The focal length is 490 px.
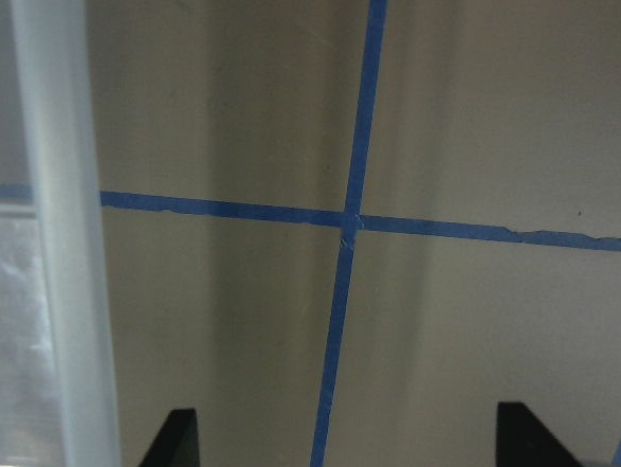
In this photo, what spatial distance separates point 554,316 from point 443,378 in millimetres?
88

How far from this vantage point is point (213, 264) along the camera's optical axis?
1.044 feet

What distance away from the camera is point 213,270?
12.58 inches

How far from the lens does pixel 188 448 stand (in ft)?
0.438

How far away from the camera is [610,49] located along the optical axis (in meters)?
0.291

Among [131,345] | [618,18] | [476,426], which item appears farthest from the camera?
[476,426]

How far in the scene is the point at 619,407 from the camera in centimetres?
36.9

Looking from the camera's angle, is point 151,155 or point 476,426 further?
point 476,426

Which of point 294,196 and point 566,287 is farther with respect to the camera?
point 566,287

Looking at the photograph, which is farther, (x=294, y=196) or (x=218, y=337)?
(x=218, y=337)

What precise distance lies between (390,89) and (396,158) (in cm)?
4.1

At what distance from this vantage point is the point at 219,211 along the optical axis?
308 millimetres

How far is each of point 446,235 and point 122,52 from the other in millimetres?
225

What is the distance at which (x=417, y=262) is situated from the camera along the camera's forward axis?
325 mm

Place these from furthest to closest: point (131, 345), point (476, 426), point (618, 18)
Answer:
point (476, 426)
point (131, 345)
point (618, 18)

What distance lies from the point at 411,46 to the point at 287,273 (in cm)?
15.8

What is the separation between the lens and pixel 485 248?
1.066ft

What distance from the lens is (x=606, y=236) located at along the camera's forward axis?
12.87 inches

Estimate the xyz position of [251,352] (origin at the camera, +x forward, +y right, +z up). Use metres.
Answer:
(0.339, -0.041, -0.082)

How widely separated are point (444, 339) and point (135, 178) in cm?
23.1

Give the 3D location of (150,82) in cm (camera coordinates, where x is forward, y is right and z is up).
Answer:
(28.3, -9.2, 8.7)

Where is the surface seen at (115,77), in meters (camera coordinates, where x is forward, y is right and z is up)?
(0.282, -0.111, 0.089)

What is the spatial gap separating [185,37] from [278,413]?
0.257 meters
